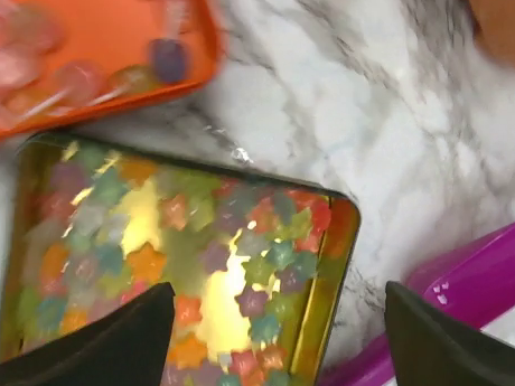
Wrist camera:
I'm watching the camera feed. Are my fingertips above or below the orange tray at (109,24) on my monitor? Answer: Below.
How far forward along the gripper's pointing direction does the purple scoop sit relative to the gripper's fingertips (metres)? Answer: Approx. 0.079 meters.
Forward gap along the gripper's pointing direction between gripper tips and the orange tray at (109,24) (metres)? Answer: Approx. 0.151 meters.
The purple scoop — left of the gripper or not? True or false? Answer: False.
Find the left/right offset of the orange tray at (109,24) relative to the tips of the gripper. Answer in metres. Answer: 0.090 meters to the left.
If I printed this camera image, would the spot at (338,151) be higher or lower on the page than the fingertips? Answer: Higher.
